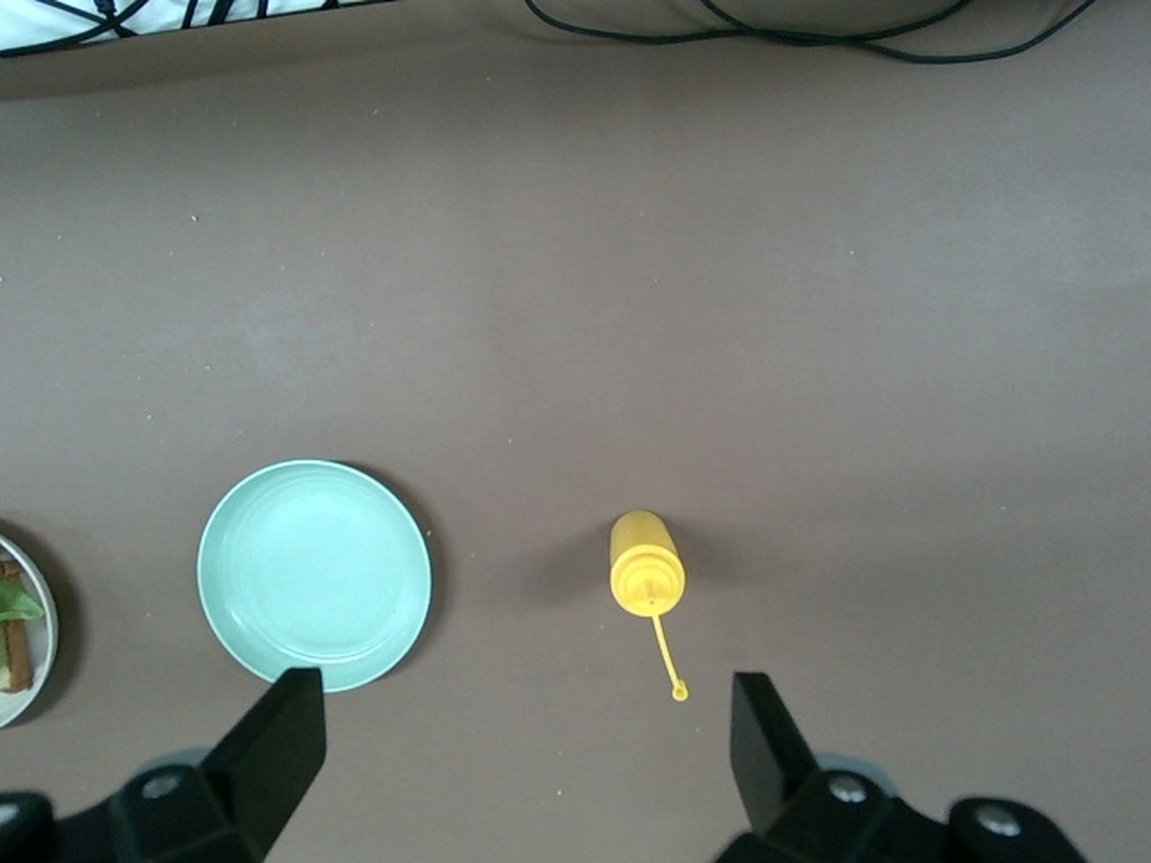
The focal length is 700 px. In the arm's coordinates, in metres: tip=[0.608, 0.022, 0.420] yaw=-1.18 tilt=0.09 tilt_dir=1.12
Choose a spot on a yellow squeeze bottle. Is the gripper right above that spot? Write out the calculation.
Yellow squeeze bottle: at (650, 583)
Where the gripper would land: (592, 480)
Error right in the image: about 0.041 m
Error up in the image: about -0.048 m
Image right, in the arm's axes = (cos(yaw), sin(yaw)) = (cos(-1.18), sin(-1.18)) = (0.381, -0.925)
Image up, in the arm's axes = (-sin(yaw), cos(yaw)) = (0.925, 0.381)
Move = error right * image right + error up * image up = 0.041 * (0.381, -0.925) + (-0.048) * (0.925, 0.381) = (-0.029, -0.056) m
Goal = tip + move = (0.608, 0.022) + (-0.029, -0.056) = (0.579, -0.034) m
Length of the move = sqrt((-0.029)^2 + (-0.056)^2) = 0.063 m
Lined up (within 0.02 m)? 0.063 >= 0.02, so no
